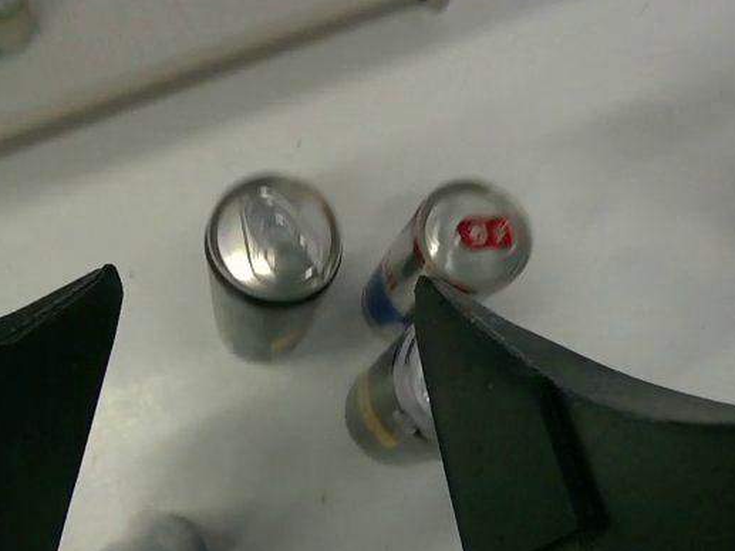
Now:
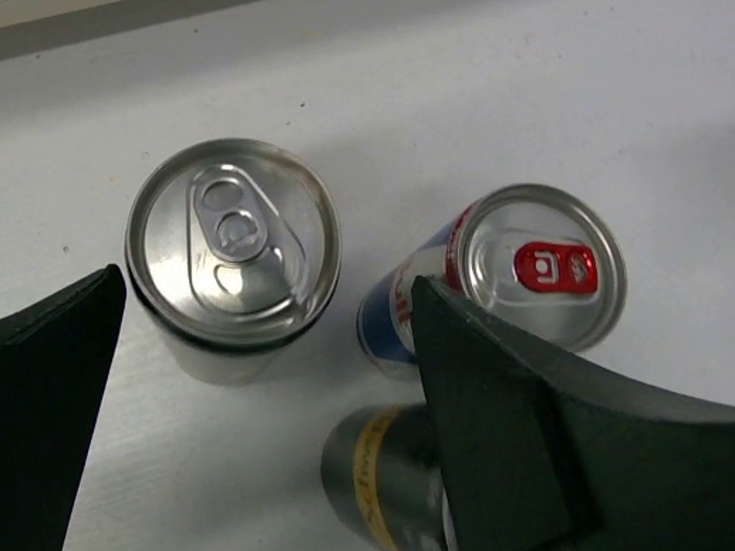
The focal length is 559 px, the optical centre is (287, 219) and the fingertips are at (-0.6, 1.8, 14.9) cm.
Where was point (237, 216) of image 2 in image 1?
[273, 223]
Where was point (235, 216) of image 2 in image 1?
[272, 224]
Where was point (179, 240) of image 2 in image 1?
[240, 242]
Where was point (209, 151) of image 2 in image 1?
[251, 182]
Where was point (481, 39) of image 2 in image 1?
[433, 72]
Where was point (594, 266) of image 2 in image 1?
[510, 228]
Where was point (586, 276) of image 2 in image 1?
[505, 235]
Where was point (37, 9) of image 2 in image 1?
[94, 97]
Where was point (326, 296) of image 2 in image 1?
[338, 262]
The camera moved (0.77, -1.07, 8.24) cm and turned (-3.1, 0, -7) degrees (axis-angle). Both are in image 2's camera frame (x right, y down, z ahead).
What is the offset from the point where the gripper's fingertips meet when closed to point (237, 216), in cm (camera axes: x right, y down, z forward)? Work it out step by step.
In image 1: (273, 223)
Lens distortion: small
Without the rotation = (273, 223) rotated by (3.1, 0, 7) degrees = (274, 191)
Parallax in x = 274 - 237 = 37 px
Pixels from centre = 274 - 287 = -13 px
Depth = (focal length * move right - pixels from centre * move ahead) / parallax = (559 * 0.77 - (-13) * 8.24) / 37 = (430.43 - (-107.12)) / 37 = 537.55 / 37 = 14.5 cm
Right of the camera = (x - centre x) * depth / focal length = (237 - 287) * 14.5 / 559 = -1.3 cm
Down from the camera = (y - centre y) * depth / focal length = (216 - 219) * 14.5 / 559 = -0.1 cm
From the fingertips = (right, down, depth) - fingertips = (-1.3, -0.1, 14.5) - (-0.6, 1.8, 14.9) = (-0.7, -1.9, -0.4) cm
Would closing now pinch that exact spot? maybe
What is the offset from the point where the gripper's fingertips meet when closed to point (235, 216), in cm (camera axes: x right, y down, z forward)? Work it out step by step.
In image 1: (272, 224)
Lens distortion: small
Without the rotation = (272, 224) rotated by (3.1, 0, 7) degrees = (273, 192)
Parallax in x = 273 - 235 = 38 px
Pixels from centre = 273 - 287 = -14 px
Depth = (focal length * move right - pixels from centre * move ahead) / parallax = (559 * 0.77 - (-14) * 8.24) / 38 = (430.43 - (-115.36)) / 38 = 545.79 / 38 = 14.4 cm
Right of the camera = (x - centre x) * depth / focal length = (235 - 287) * 14.4 / 559 = -1.3 cm
Down from the camera = (y - centre y) * depth / focal length = (216 - 219) * 14.4 / 559 = -0.1 cm
From the fingertips = (right, down, depth) - fingertips = (-1.3, -0.1, 14.4) - (-0.6, 1.8, 14.9) = (-0.7, -1.9, -0.5) cm
Would closing now pinch that exact spot? maybe
